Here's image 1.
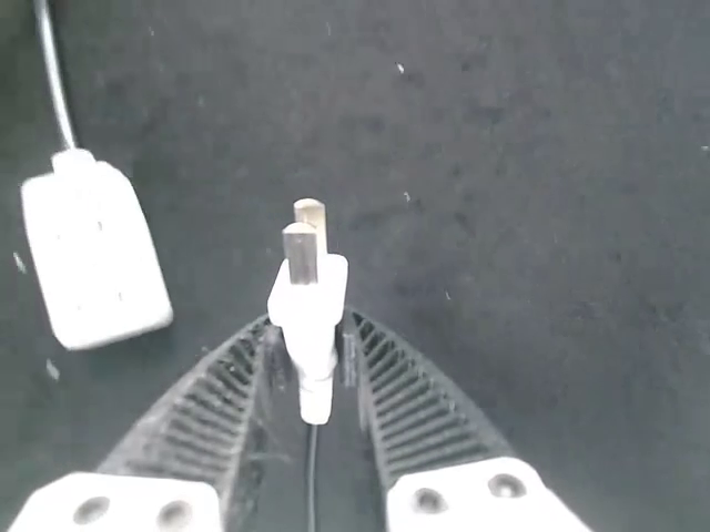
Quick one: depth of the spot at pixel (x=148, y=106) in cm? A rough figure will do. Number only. 17
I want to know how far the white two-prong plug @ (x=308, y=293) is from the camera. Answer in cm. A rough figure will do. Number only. 11
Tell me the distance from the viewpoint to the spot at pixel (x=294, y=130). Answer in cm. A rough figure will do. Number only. 18
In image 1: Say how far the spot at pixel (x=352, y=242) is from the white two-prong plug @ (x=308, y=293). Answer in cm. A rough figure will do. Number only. 7
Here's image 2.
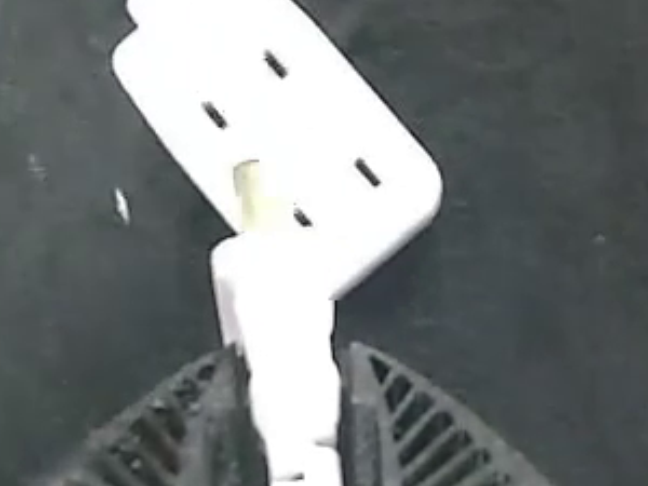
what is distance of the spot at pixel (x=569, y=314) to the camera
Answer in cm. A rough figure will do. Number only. 16
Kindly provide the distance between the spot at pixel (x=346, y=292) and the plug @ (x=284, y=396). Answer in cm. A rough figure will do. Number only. 4
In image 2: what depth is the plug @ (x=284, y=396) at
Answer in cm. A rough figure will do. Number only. 12
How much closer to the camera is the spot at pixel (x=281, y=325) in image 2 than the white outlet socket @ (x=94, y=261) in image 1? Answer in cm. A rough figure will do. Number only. 2
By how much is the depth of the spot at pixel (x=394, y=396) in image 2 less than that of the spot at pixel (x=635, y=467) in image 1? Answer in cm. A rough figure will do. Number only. 6
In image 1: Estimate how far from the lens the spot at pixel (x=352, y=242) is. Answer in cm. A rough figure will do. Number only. 18
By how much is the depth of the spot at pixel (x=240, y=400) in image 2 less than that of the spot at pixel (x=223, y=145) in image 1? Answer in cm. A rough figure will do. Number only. 5
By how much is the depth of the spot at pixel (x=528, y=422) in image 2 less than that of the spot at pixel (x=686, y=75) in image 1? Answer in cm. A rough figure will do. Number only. 3
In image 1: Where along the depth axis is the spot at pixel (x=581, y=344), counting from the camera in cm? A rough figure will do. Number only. 18
